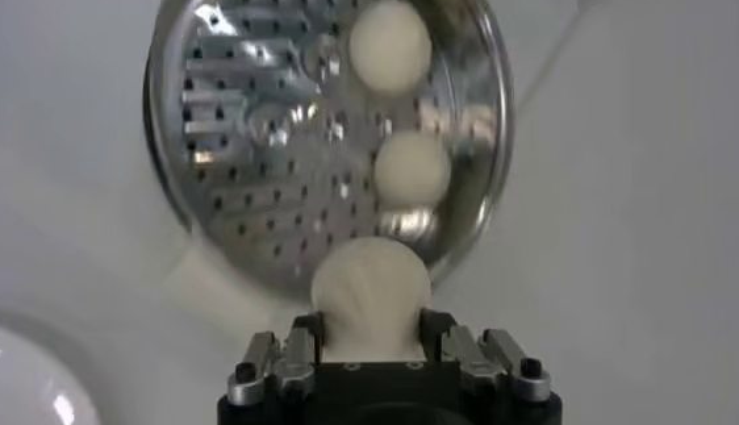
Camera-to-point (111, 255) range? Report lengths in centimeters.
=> 43.0 cm.
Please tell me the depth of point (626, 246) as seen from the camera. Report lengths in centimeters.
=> 73.6 cm.
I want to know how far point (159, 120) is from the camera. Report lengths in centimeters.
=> 30.4 cm.
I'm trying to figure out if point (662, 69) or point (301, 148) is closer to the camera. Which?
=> Point (301, 148).
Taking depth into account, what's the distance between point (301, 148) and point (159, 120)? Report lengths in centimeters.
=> 11.2 cm.
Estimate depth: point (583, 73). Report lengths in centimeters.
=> 66.6 cm.
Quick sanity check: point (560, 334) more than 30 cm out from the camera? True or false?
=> True.
